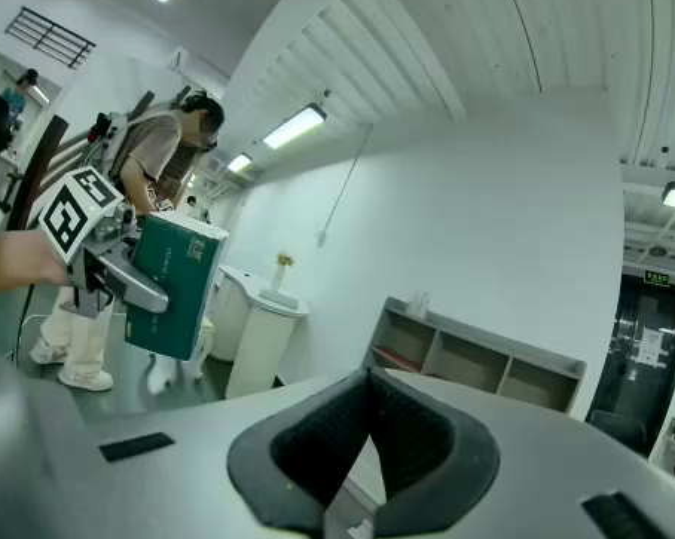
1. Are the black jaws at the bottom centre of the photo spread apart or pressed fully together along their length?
The black jaws are spread apart, with a gap between them.
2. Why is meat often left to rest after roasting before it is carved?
Resting helps the meat hold on to its juices when it is cut.
3. what depth is the spot at pixel (x=204, y=192) at
Report lengths in metres. No need to be exact.
Approximately 5.2 m.
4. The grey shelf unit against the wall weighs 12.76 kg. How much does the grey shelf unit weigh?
The grey shelf unit weighs 12.76 kg.
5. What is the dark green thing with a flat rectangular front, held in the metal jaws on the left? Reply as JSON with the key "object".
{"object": "box"}
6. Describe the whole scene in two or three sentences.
This is a bright indoor room with white walls, a white ribbed ceiling and strip lights. On the left, a hand-held gripper with black-and-white square markers grips a green box, and a person in a short-sleeved top and light trousers stands behind it. A grey shelf unit stands against the wall, near a white counter with a small vase of flowers.
